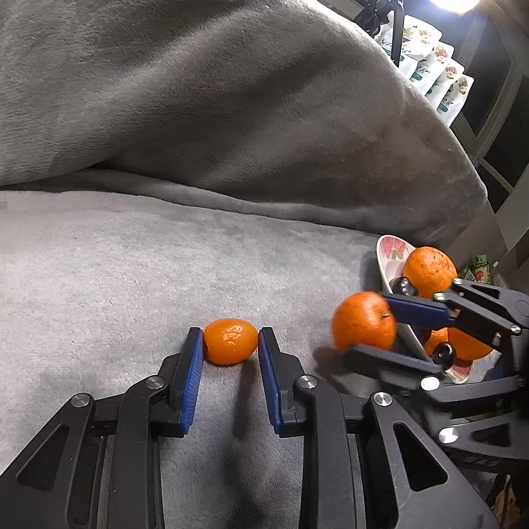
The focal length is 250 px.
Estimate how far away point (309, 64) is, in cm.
13.1
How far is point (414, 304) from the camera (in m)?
0.122
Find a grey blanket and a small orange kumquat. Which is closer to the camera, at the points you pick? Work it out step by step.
Grey blanket: pixel (114, 264), depth ≈ 13.6 cm
Small orange kumquat: pixel (229, 340), depth ≈ 11.5 cm
Depths: 11.5 < 13.6
Closer: small orange kumquat
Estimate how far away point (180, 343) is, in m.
0.122
